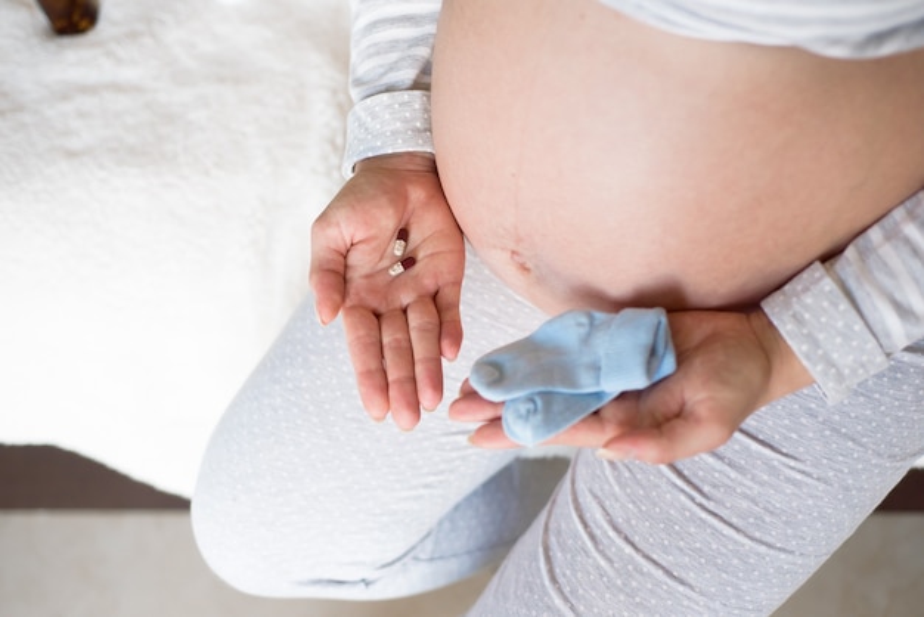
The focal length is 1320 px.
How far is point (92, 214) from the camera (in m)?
1.05
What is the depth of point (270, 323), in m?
1.08
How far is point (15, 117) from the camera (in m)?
1.08
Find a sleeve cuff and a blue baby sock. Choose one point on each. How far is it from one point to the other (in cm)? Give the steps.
Sleeve cuff: pixel (825, 332), depth ≈ 77.8 cm
Blue baby sock: pixel (573, 368), depth ≈ 74.3 cm
Gap in the image plane ≈ 15.3 cm
Depth gap = 77.8 - 74.3 = 3.5 cm
Distance = √(gap in the image plane² + depth gap²) = √(15.3² + 3.5²) = 15.7 cm
